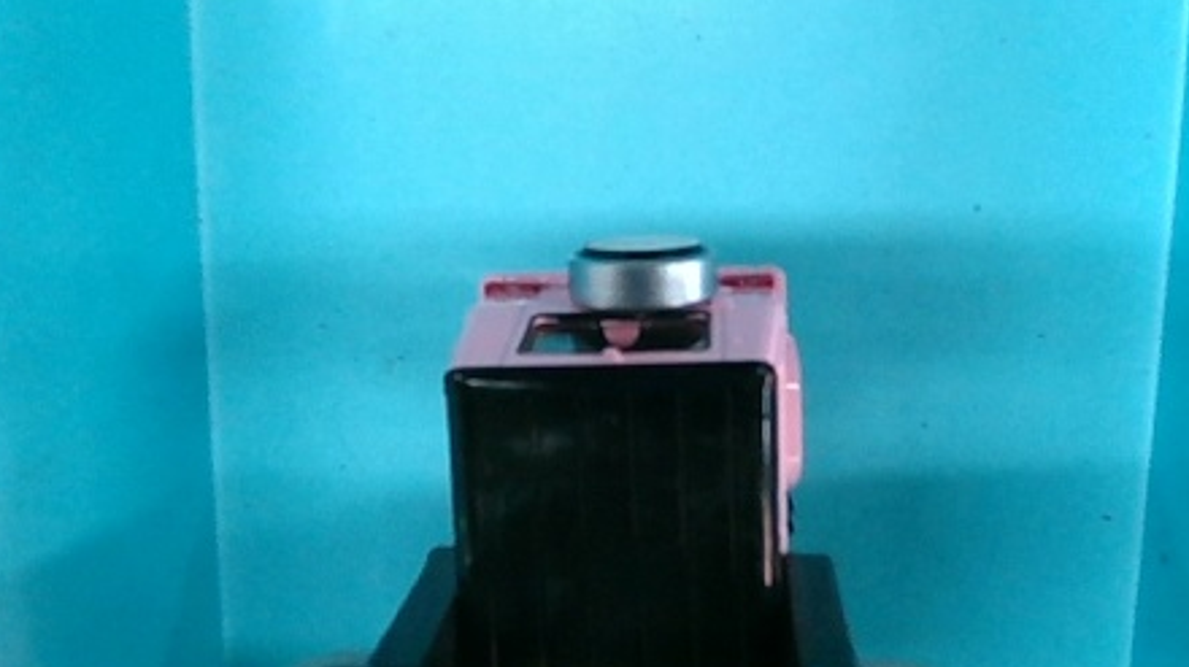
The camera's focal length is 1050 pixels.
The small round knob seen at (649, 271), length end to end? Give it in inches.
0.8 in
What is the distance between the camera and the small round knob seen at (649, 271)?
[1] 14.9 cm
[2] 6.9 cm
1
